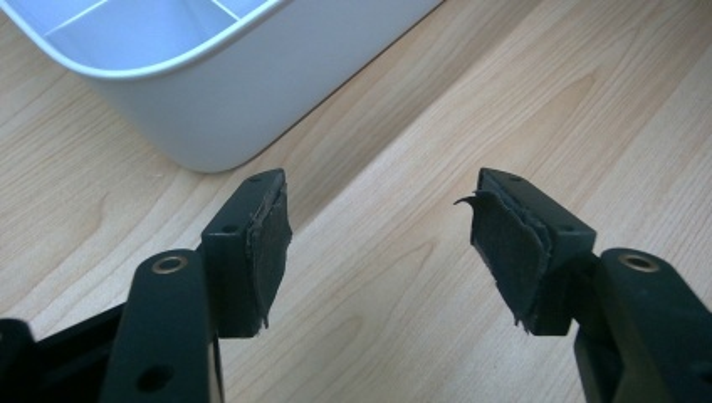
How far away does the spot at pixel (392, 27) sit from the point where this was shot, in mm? 201 mm
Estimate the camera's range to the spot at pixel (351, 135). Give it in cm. 19.5 cm
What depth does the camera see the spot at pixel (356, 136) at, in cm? 19.4 cm
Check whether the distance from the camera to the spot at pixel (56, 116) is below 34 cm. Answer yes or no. yes
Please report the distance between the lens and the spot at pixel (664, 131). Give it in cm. 19.5 cm
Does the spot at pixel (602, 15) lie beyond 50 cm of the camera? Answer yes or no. no
